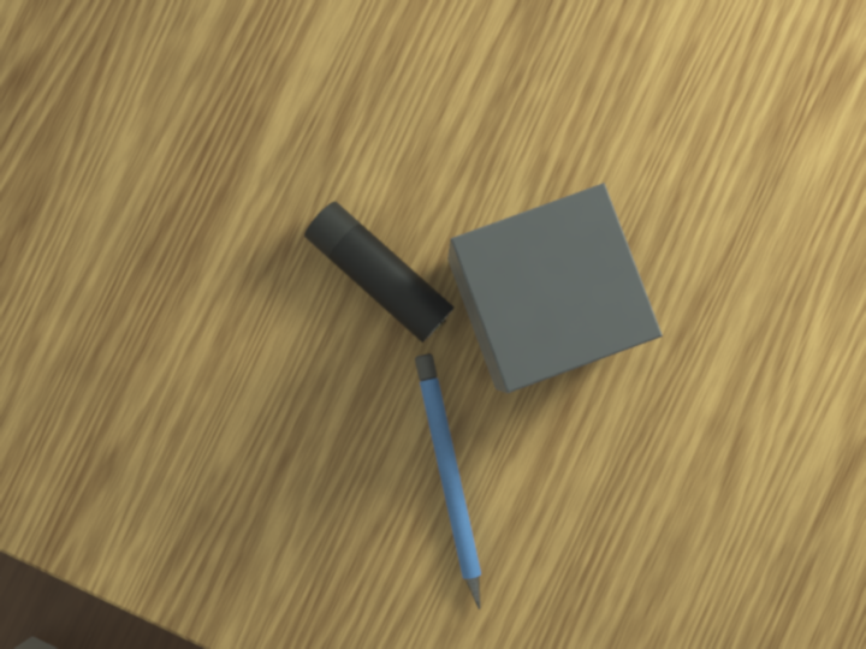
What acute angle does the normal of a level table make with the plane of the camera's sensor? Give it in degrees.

87 deg

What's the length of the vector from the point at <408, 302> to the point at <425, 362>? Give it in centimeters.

2.9 cm

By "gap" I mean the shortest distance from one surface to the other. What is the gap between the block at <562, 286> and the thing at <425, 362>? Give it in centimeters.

2.1 cm

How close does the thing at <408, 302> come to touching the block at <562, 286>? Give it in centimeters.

0.5 cm

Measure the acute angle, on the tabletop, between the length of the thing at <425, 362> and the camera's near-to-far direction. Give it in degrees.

13 deg

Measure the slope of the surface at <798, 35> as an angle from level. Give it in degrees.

0 deg

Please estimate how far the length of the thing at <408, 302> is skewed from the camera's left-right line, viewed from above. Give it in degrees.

42 deg

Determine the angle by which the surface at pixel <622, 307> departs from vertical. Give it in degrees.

90 deg

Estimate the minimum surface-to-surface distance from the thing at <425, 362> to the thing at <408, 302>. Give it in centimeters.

0.5 cm

